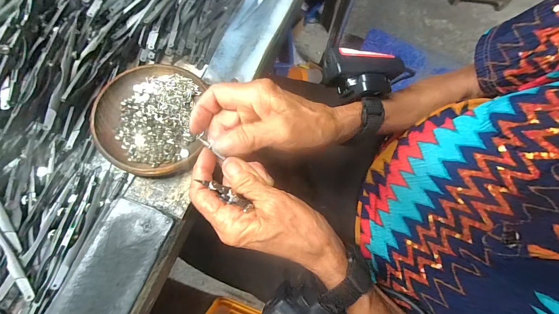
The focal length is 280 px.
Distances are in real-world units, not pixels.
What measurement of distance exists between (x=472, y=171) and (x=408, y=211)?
7.2 cm

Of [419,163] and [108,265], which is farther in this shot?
[419,163]

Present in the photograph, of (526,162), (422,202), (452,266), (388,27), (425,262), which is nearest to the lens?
(526,162)

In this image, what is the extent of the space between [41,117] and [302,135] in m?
0.240

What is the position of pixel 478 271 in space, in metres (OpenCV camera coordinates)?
(0.141, 0.081, 0.196)

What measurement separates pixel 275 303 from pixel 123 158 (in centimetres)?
18.7

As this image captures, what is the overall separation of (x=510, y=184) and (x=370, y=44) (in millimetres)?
976

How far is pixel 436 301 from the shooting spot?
219mm

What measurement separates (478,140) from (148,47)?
12.88 inches

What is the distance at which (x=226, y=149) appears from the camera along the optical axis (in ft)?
0.724

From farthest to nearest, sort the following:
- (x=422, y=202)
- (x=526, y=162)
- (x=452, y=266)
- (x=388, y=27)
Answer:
1. (x=388, y=27)
2. (x=422, y=202)
3. (x=452, y=266)
4. (x=526, y=162)

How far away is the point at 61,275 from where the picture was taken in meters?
0.226

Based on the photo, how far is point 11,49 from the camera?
0.236 m

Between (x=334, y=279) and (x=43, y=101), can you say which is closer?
(x=334, y=279)

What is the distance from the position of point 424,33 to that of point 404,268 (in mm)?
1245

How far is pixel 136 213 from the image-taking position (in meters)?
0.246

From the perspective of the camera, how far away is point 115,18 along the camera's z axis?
0.913 feet

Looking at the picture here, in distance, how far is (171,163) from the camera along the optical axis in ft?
0.854

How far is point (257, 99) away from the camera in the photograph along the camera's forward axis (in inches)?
8.52

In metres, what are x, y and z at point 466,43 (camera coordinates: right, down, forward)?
(0.796, -0.482, 1.179)

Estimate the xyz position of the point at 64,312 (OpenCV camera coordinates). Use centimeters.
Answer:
(-16.7, 12.1, 21.5)

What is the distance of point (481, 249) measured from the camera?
19.8cm

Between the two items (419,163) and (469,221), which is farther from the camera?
(419,163)
